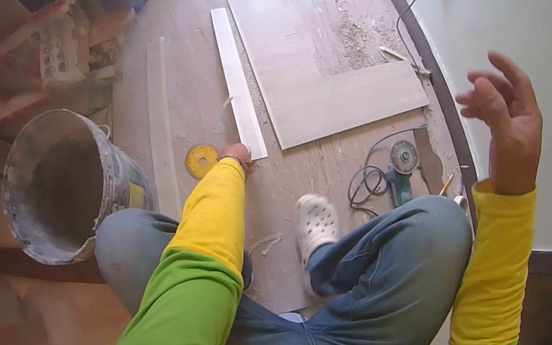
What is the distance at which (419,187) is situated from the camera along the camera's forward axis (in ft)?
2.686

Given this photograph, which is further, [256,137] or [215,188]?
[256,137]

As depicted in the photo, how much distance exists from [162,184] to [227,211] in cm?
43.9

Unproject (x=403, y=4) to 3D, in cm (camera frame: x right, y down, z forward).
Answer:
(52.2, -68.4, 93.1)

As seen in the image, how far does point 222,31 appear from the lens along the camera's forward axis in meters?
0.826

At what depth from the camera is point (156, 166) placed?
0.756m

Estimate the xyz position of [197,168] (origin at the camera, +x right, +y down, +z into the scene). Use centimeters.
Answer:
(-21.8, -0.9, 76.9)

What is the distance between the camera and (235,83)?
725 millimetres

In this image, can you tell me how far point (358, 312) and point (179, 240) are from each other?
0.851 ft

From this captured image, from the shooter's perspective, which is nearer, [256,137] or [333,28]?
[256,137]

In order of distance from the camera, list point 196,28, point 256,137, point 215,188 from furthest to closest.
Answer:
point 196,28 > point 256,137 > point 215,188

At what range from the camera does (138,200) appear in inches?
23.88

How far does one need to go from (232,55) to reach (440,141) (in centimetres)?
74.0

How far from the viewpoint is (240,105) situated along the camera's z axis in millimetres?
707

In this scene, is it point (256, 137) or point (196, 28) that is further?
point (196, 28)

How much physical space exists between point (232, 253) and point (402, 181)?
0.581 metres

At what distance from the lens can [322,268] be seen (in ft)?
1.958

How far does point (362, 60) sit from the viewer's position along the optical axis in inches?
34.86

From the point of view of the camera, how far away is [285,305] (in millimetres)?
721

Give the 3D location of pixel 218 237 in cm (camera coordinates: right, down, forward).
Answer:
(-7.1, 8.1, 34.3)

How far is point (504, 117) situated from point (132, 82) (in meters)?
0.927

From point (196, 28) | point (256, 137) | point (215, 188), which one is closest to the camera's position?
point (215, 188)

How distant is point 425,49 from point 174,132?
925mm
